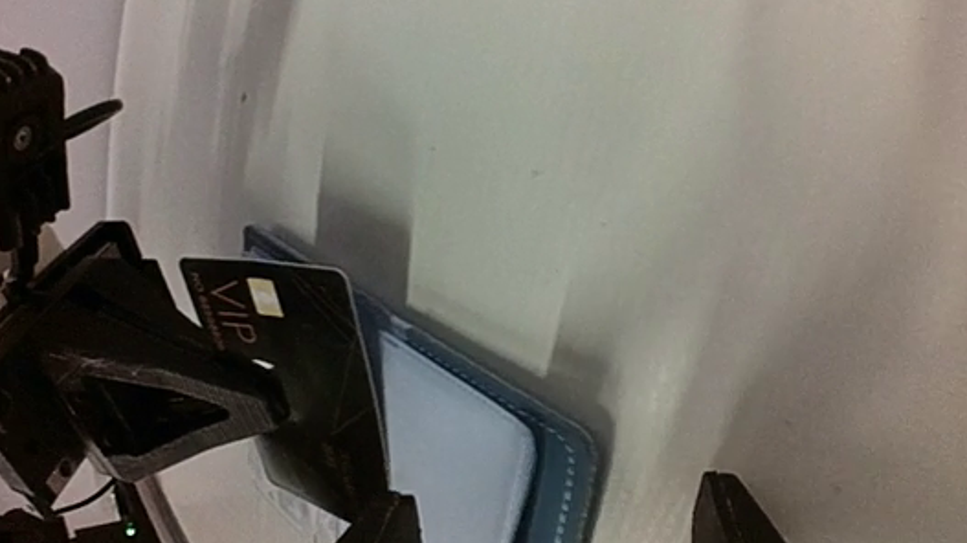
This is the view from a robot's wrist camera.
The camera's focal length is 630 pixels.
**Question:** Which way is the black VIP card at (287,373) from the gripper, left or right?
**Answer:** Left.

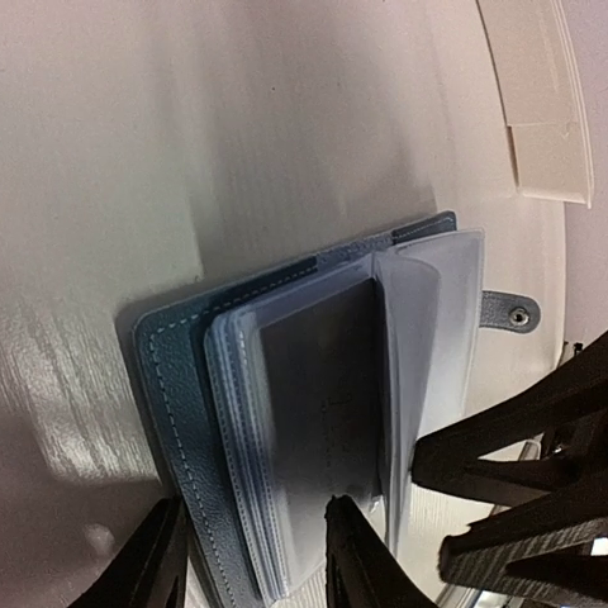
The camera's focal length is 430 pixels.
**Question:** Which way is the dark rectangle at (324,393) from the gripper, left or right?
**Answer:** Right.

